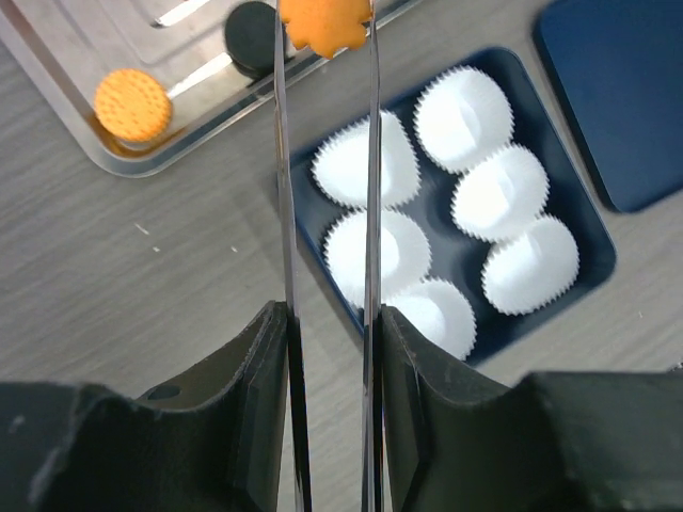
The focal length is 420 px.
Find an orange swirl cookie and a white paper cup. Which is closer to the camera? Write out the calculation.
Orange swirl cookie: pixel (133, 107), depth: about 28.5 cm
White paper cup: pixel (463, 112), depth: about 31.6 cm
Compare the depths: 28.5 < 31.6
Closer to the camera: orange swirl cookie
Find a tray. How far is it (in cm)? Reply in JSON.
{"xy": [459, 256], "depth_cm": 33.3}
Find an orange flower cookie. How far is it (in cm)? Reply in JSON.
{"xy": [326, 26], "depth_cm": 19.6}
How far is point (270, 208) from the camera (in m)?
0.31
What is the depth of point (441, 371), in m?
0.08
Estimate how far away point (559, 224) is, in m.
0.31
